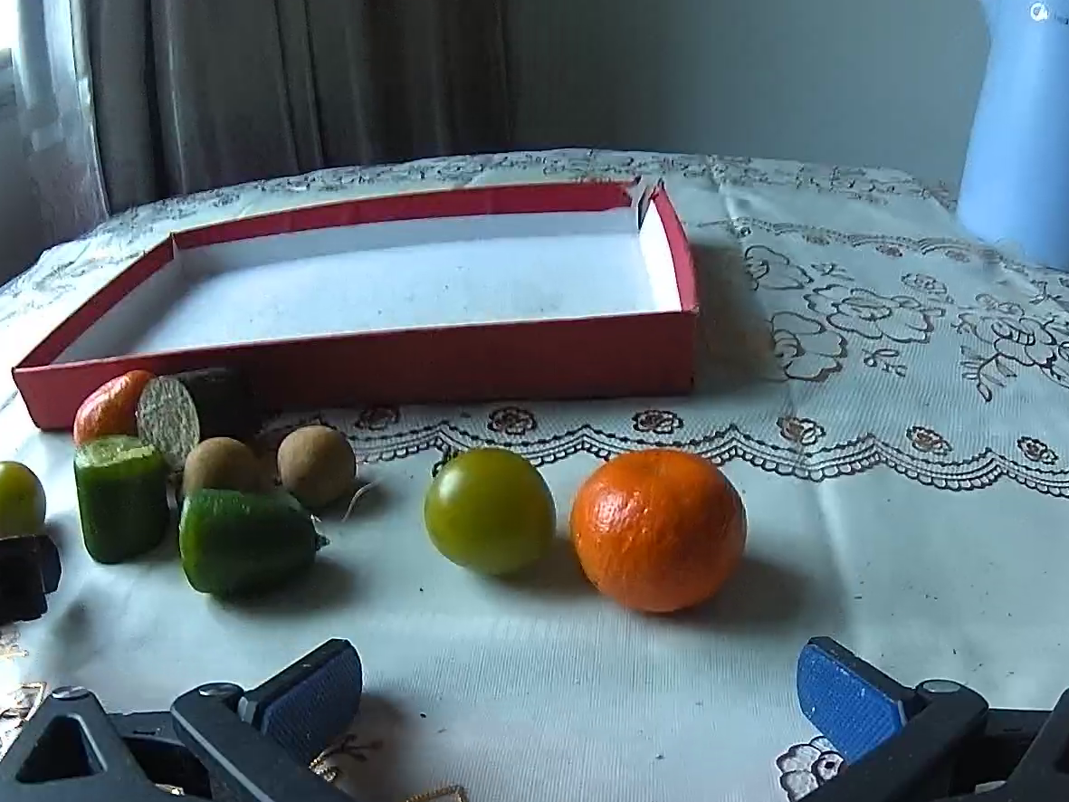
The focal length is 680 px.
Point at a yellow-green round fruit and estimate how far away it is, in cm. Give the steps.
Pixel: (488, 504)
Edges: (424, 511), (554, 511)
Apparent span = 554 - 424 = 130 px
Actual span ≈ 3.5 cm
Distance = focal length * actual span / apparent span = 680 * 3.5 / 130 = 18.3 cm
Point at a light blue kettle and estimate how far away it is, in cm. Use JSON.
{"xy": [1051, 189], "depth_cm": 38.6}
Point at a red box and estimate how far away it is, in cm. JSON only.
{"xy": [523, 291], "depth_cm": 33.6}
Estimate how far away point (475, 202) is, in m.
0.385
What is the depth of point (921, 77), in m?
0.859
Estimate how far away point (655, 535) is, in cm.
15.6
